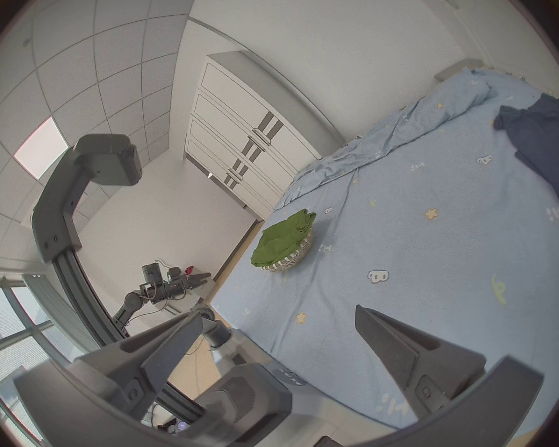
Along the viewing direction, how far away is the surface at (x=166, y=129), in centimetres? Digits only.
283.7
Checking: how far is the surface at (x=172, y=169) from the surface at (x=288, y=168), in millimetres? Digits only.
3208
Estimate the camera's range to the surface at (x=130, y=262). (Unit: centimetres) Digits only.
254.4
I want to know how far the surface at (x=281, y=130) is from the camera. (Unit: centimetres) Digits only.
145.5
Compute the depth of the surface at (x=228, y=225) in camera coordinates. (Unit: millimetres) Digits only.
3794
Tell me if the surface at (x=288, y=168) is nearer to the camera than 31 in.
No
